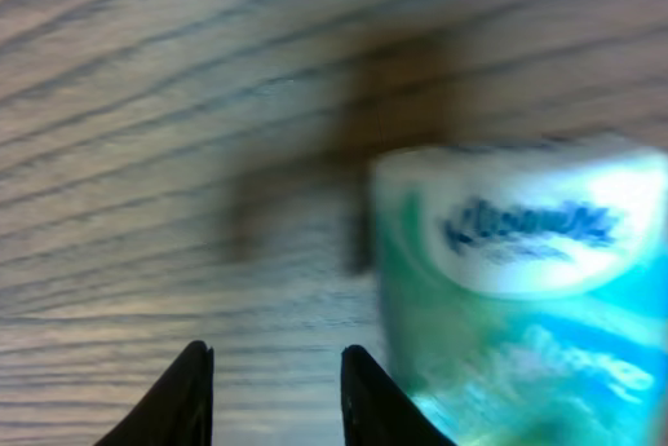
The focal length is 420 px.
Need to align with the teal packet at (530,264): what's my horizontal and vertical correction? No need to be exact. Answer: 43 mm right and 32 mm up.
Range to the teal packet at (530,264)? No need to be exact. Answer: Maybe 75 mm.
